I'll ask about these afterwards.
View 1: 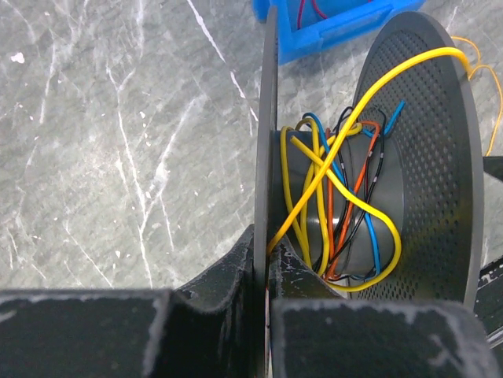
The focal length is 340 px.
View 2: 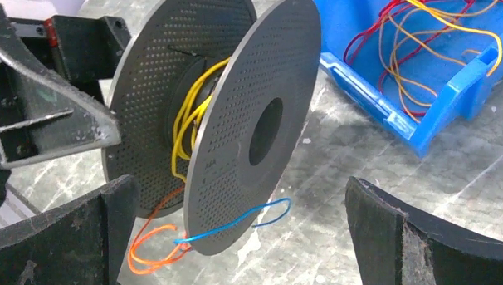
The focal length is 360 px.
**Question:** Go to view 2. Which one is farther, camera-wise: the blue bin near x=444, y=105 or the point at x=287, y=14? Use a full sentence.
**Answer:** Between the blue bin near x=444, y=105 and the point at x=287, y=14, the one lying at greater depth is the blue bin near x=444, y=105.

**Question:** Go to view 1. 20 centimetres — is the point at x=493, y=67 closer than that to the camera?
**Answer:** No

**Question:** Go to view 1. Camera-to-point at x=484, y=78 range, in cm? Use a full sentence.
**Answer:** The camera sees the point at x=484, y=78 at a depth of 35.2 centimetres.

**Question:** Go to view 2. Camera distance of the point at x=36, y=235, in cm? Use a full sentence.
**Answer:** The estimated depth of the point at x=36, y=235 from the camera is 8.3 centimetres.

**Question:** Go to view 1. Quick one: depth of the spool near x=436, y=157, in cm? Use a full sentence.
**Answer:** Measured from the camera, the spool near x=436, y=157 is 11.9 centimetres away.

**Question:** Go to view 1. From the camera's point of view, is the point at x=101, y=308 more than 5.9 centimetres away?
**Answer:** No

